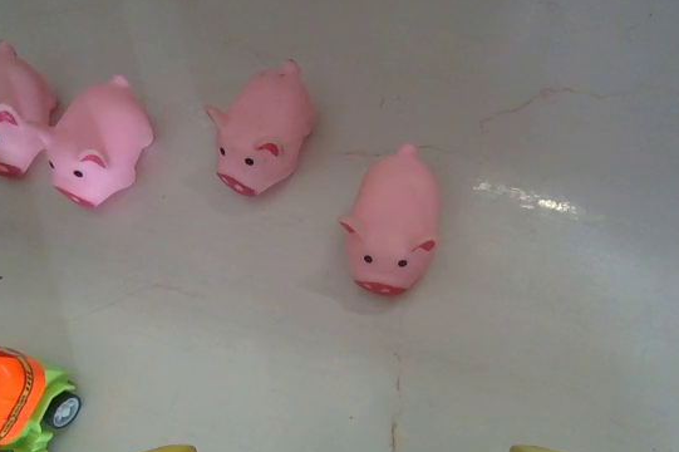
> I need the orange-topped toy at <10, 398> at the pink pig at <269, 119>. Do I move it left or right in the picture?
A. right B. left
A. right
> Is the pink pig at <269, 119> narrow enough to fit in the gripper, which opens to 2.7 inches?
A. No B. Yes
B. Yes
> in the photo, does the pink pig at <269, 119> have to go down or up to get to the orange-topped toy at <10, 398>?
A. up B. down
B. down
